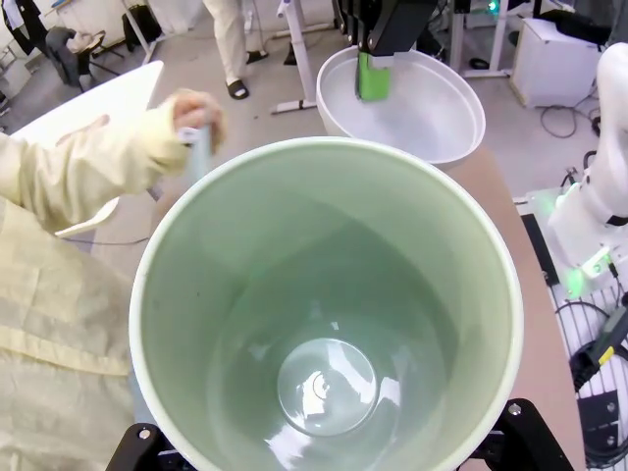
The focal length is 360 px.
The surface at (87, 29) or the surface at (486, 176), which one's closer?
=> The surface at (486, 176)
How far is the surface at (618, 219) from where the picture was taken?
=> Around 0.4 m
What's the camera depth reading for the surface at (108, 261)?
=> Around 1.6 m
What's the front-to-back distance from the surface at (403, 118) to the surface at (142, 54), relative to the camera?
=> Around 2.5 m
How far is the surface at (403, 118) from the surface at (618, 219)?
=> Around 0.5 m
